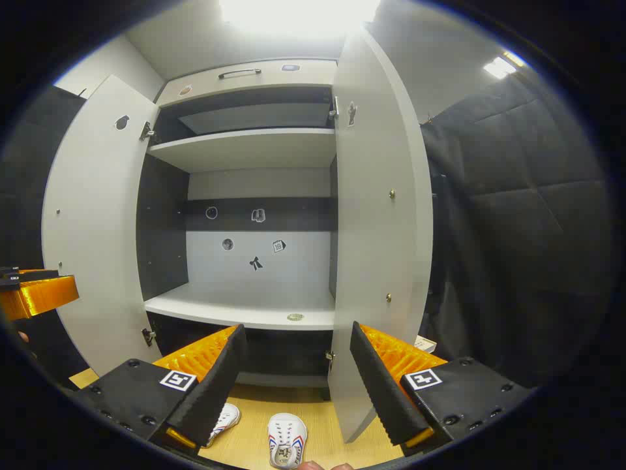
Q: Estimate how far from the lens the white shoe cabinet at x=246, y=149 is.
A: Roughly 0.474 m
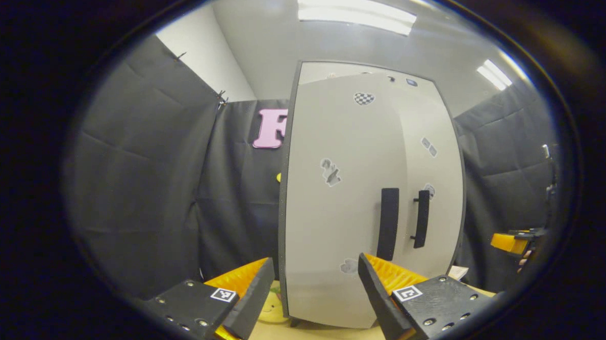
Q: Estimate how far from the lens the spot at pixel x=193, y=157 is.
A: Roughly 0.839 m
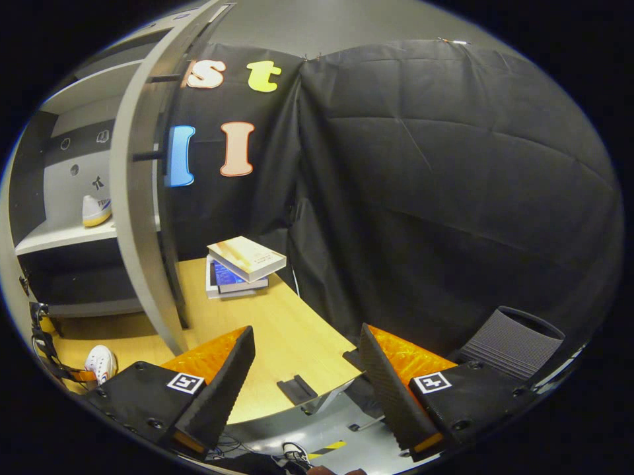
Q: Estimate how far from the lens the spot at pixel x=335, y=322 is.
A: Roughly 1.058 m
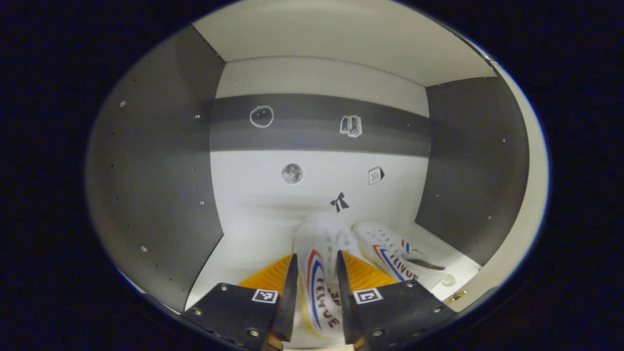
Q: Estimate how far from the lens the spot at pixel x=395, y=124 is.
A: Roughly 0.289 m
